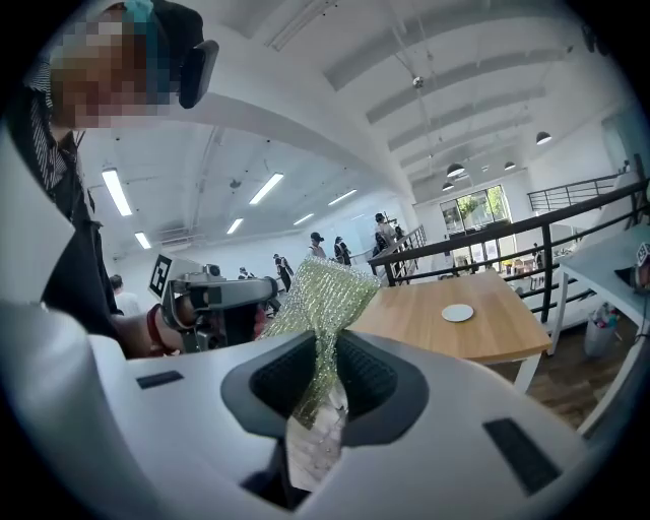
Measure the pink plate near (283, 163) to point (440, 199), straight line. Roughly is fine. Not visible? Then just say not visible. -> not visible
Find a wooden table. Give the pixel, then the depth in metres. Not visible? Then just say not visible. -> (436, 330), 0.5 m
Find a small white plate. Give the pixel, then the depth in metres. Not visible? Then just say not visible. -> (458, 313), 0.6 m
